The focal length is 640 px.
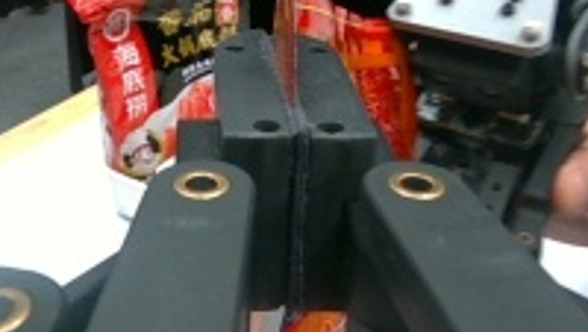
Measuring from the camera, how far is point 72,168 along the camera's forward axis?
1.891 ft

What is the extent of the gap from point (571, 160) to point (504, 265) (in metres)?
0.20

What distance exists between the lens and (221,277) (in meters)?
0.06

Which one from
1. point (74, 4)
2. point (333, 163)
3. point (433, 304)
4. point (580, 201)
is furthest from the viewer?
point (74, 4)

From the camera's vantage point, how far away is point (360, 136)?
89 mm

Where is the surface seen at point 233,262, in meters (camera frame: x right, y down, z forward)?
(-0.006, 0.010, 0.065)

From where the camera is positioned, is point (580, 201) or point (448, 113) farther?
point (448, 113)

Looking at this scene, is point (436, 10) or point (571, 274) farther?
point (571, 274)

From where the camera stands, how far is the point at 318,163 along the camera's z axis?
0.09 metres

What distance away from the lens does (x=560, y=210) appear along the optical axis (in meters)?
0.24

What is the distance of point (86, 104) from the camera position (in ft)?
2.29

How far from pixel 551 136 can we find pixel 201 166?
20.2 centimetres

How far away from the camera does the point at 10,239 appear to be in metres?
0.49

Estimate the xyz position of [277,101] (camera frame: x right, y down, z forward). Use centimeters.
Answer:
(-0.3, -1.0, 9.7)

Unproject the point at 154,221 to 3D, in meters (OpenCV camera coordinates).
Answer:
(-0.016, 0.006, 0.071)

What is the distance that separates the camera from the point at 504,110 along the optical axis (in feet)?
0.84

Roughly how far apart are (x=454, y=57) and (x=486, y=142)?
0.04 m

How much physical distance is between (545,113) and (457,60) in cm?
4.2

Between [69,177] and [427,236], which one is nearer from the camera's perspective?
[427,236]

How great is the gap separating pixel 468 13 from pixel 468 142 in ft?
0.18

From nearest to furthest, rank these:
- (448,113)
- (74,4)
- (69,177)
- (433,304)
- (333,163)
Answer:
(433,304)
(333,163)
(448,113)
(74,4)
(69,177)

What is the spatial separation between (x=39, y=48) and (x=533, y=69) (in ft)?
7.78

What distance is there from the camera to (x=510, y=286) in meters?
0.06
